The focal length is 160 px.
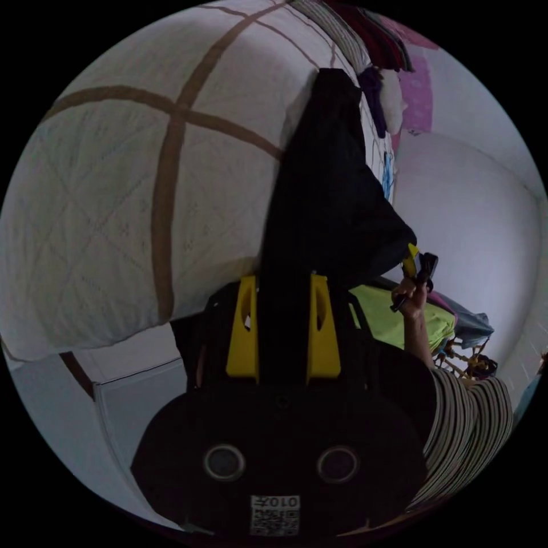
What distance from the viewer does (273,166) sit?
0.586 feet

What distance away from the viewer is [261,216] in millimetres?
192

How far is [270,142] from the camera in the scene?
0.158 m

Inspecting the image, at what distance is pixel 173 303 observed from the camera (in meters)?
0.147

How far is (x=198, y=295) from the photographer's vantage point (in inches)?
6.64
